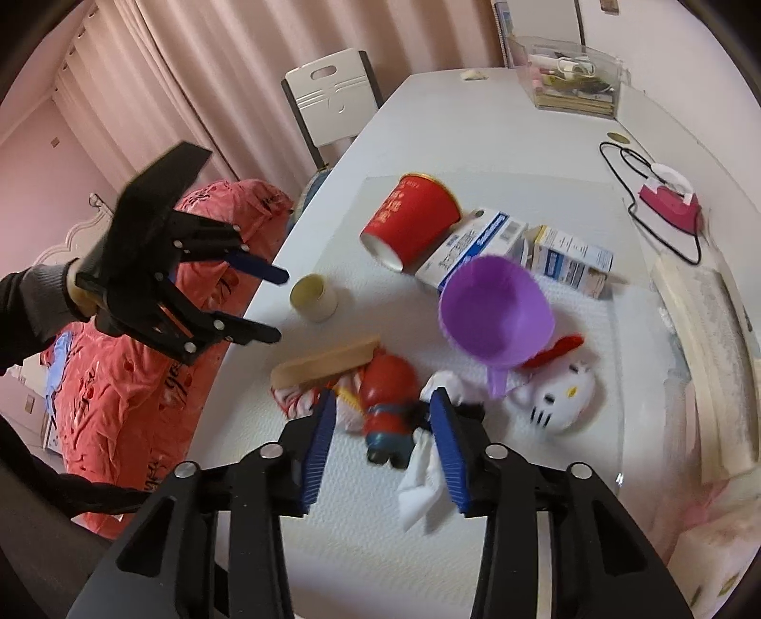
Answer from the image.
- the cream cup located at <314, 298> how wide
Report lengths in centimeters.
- 4.8 centimeters
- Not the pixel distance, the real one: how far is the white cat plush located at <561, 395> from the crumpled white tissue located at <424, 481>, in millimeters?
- 98 millimeters
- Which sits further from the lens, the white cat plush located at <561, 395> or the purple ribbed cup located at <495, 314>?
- the purple ribbed cup
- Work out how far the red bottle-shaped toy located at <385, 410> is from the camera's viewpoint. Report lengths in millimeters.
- 173 millimeters
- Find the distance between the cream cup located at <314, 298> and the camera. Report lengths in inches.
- 10.7 inches
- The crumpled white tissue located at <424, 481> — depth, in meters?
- 0.152 meters
